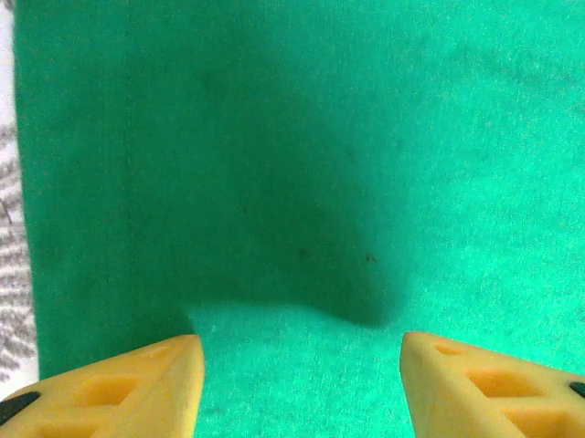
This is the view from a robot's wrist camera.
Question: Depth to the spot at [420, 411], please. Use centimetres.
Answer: 8.2 cm

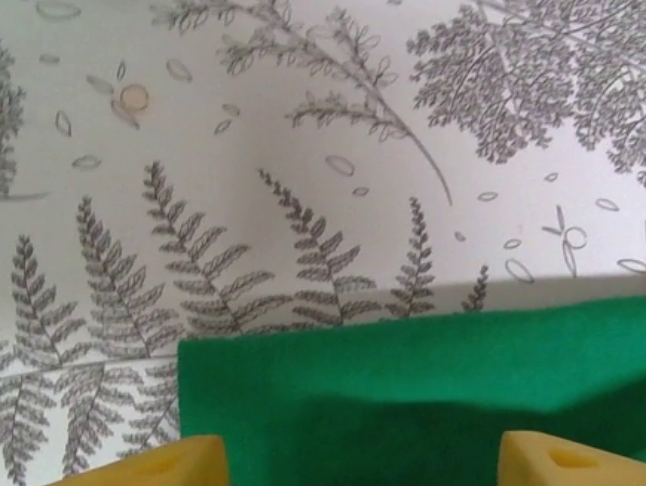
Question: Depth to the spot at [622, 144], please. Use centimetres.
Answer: 17.4 cm

